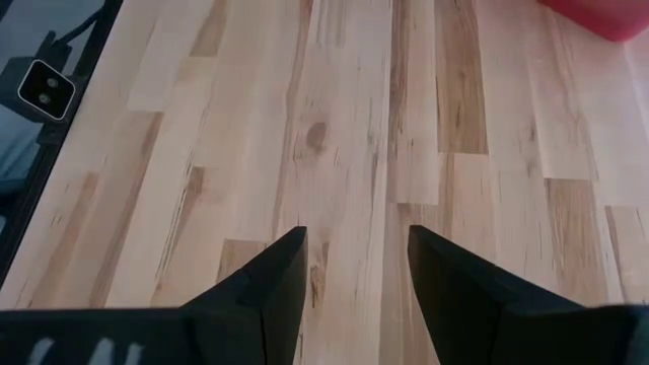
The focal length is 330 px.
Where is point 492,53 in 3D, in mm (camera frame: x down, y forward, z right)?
(-131, 325, 165)

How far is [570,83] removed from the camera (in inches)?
12.09

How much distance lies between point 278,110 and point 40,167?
0.24 metres

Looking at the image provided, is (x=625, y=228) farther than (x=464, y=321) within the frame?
Yes

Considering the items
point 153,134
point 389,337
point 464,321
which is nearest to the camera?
point 464,321

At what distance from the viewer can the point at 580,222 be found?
0.26 m

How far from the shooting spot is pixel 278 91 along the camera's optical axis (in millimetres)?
327

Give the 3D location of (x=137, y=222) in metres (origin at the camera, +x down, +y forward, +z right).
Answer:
(0.034, 0.287, -0.167)

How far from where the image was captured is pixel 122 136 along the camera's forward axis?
0.32m

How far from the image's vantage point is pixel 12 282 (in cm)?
27.5

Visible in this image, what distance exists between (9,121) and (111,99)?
117 millimetres

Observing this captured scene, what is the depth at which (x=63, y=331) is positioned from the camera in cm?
3.5

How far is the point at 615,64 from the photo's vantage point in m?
0.31

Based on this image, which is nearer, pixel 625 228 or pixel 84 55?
pixel 625 228

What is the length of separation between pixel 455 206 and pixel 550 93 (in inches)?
5.84

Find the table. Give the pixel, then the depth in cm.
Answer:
(345, 121), 30.9 cm

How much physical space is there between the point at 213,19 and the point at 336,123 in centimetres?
19.6

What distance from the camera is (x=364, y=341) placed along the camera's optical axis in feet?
0.79
